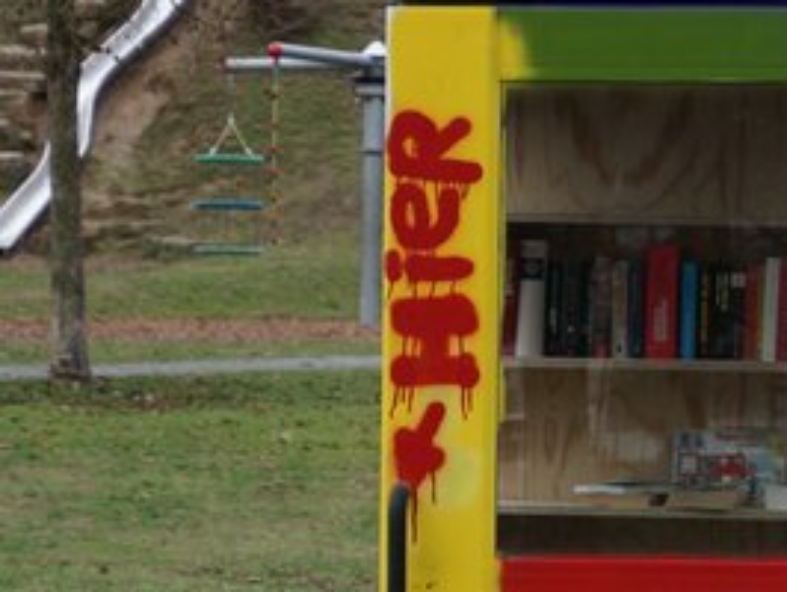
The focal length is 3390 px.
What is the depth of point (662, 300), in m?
7.211
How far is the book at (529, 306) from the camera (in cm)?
707.4
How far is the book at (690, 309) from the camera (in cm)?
718.4
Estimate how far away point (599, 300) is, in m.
7.180
